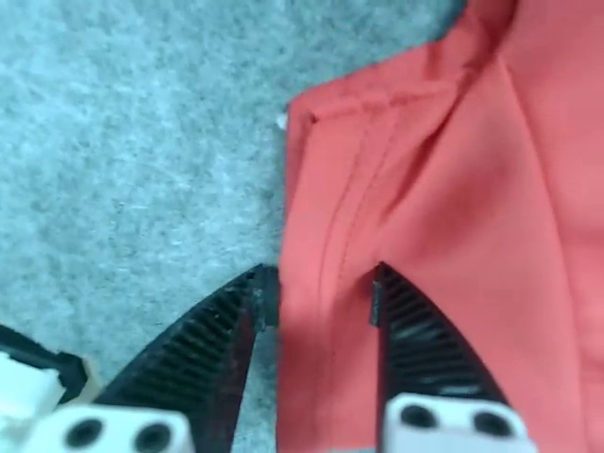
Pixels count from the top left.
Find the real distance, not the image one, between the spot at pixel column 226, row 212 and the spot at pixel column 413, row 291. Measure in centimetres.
Approximately 5.2 cm.

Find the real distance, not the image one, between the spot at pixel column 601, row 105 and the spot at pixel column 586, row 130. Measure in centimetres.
Approximately 0.6 cm.

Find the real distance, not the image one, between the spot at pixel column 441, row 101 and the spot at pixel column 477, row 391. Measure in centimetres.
Approximately 6.3 cm.

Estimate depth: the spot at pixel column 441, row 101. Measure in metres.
Approximately 0.100 m.

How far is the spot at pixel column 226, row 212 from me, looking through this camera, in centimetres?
Approximately 11.2 cm.

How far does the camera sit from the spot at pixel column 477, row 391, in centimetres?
Approximately 8.2 cm.

